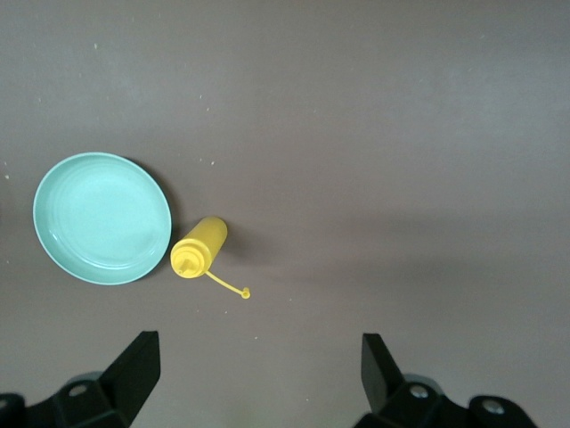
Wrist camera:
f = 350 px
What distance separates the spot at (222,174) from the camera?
517 mm.

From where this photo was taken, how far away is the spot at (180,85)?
488 mm.

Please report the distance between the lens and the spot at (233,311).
565 mm.

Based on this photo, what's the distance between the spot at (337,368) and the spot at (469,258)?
290 mm.

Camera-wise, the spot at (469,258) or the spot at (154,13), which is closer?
The spot at (154,13).

